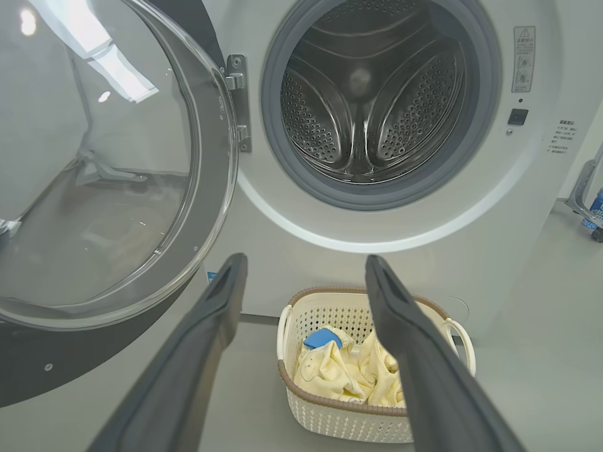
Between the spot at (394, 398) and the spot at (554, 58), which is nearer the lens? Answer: The spot at (554, 58)
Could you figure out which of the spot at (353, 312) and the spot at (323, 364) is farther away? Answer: The spot at (353, 312)
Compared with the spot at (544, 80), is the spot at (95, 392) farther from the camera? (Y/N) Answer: Y
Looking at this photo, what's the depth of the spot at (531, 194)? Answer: Around 17.6 inches
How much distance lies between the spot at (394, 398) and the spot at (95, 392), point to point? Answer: Around 19.9 inches
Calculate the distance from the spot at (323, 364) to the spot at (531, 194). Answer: Around 16.1 inches
